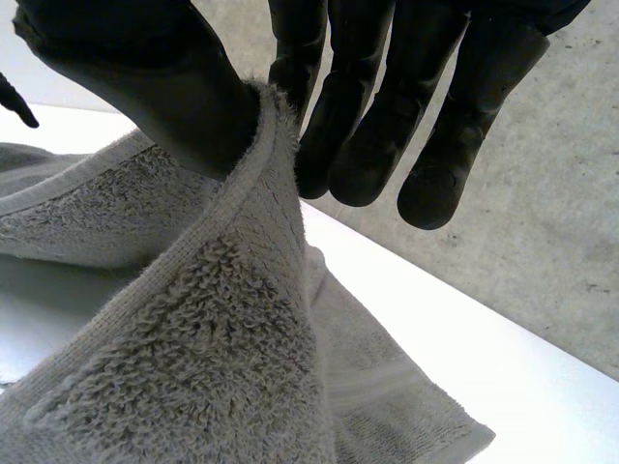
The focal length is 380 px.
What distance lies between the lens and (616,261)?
1.739 feet

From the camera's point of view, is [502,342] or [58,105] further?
[58,105]

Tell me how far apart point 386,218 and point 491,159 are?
0.199 meters

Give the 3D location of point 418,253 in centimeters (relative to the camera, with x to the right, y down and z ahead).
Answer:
(19.8, 4.4, 67.4)

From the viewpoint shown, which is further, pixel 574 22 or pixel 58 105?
pixel 58 105

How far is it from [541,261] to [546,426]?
0.245m

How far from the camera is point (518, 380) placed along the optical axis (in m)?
0.485

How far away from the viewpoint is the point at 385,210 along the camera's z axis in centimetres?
69.3

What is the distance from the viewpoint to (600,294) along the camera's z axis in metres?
0.545

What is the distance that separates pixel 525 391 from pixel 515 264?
0.658 feet

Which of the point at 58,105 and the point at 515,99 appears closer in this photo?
the point at 515,99

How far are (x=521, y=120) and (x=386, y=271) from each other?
30.6cm

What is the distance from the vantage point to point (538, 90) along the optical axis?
1.798ft

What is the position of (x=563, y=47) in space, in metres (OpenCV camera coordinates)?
(0.359, -0.252, 0.526)

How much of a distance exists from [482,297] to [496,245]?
0.091 metres

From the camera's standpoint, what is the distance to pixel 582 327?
1.845ft

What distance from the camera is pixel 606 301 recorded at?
54.2 cm

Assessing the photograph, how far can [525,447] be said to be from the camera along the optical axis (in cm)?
39.3

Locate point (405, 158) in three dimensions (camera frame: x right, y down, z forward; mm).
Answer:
(172, -122, 659)

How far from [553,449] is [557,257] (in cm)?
27.5

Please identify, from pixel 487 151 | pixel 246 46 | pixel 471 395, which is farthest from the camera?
pixel 246 46

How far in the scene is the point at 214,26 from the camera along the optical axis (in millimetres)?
836

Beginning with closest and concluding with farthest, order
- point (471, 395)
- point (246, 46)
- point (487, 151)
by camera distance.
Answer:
1. point (471, 395)
2. point (487, 151)
3. point (246, 46)
